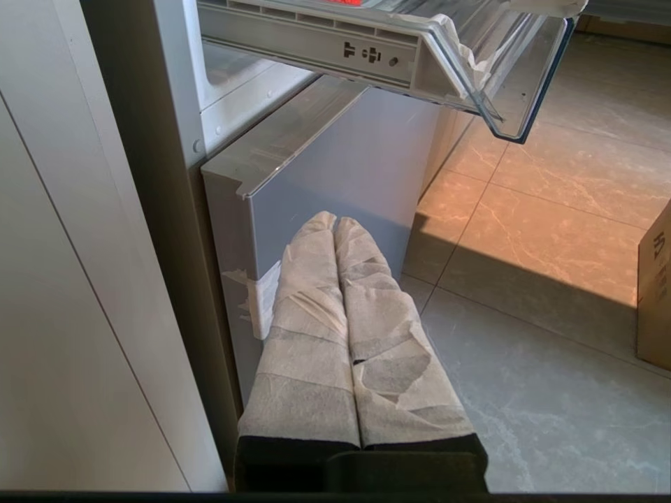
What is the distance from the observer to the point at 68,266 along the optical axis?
0.953 feet

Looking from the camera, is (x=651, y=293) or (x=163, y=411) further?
(x=651, y=293)

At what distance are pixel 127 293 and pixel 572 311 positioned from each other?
4.139 feet

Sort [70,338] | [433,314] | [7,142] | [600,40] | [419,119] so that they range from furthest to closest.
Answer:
[600,40], [433,314], [419,119], [70,338], [7,142]

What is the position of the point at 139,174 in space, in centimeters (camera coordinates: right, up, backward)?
(-15.9, 6.2, -35.4)

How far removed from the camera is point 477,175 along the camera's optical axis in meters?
1.73

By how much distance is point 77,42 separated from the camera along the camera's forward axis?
242 mm

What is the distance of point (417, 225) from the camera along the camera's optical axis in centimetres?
151.7

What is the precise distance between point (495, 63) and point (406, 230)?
0.70 meters

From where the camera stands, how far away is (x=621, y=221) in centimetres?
160.0

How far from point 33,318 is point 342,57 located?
272 mm

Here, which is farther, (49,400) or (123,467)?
(123,467)

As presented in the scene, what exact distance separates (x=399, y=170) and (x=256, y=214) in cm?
45.3

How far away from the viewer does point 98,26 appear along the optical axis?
27.4cm

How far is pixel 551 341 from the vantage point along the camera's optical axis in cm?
123.6

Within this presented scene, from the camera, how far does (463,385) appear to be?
44.19 inches

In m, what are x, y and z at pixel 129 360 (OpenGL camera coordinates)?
(-0.186, -0.099, -0.392)

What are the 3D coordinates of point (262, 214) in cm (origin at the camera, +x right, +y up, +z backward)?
(-5.9, 2.9, -35.8)

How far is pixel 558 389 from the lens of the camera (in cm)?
113.6

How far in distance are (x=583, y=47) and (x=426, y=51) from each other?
2.83 m

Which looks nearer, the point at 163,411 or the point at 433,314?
the point at 163,411

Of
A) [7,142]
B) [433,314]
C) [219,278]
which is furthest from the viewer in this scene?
[433,314]

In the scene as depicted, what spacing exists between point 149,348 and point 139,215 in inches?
5.68
